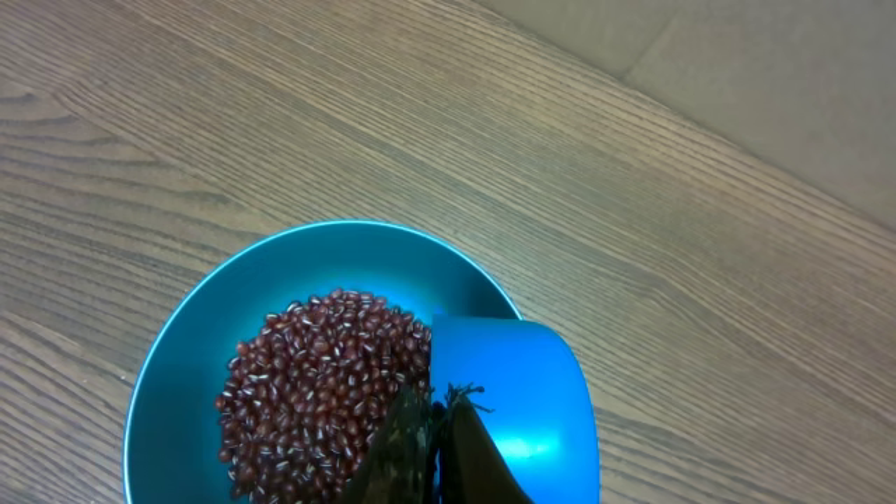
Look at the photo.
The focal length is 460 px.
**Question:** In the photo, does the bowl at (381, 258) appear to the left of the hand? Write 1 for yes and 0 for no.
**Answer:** 1

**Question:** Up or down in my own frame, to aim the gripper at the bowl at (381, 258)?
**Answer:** In the tool frame, the vertical direction toward the bowl at (381, 258) is down.

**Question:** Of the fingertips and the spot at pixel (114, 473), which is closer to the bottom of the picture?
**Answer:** The spot at pixel (114, 473) is closer to the bottom edge than the fingertips.

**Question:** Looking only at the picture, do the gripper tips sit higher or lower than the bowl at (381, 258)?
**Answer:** The gripper tips are lower in the picture.

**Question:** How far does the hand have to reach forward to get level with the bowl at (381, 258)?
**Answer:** Along where the gripper points, the separation between its tips and the bowl at (381, 258) is 13.6 centimeters.

